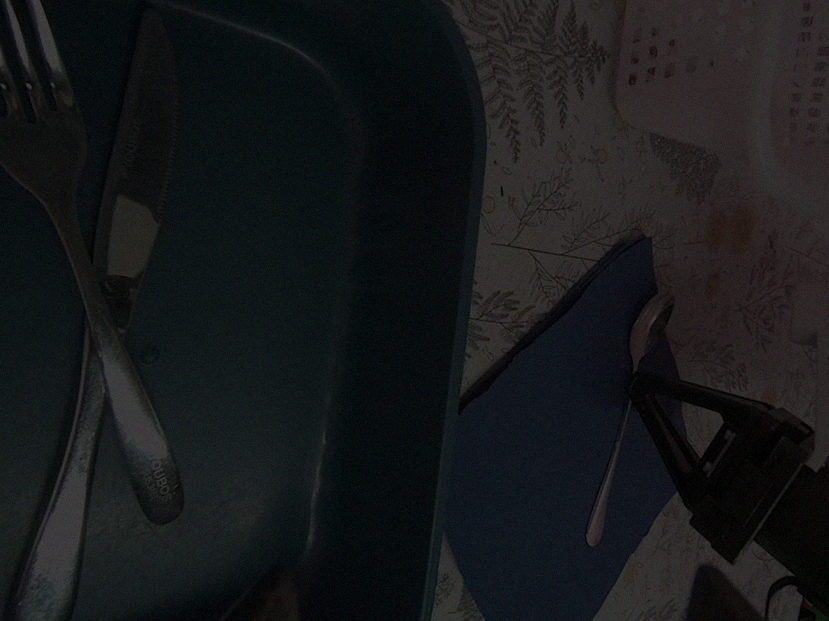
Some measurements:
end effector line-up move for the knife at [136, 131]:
11 centimeters left, then 5 centimeters up
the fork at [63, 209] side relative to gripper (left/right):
Left
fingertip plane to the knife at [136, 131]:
11 centimeters
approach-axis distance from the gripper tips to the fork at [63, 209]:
9 centimeters
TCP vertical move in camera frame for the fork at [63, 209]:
Up
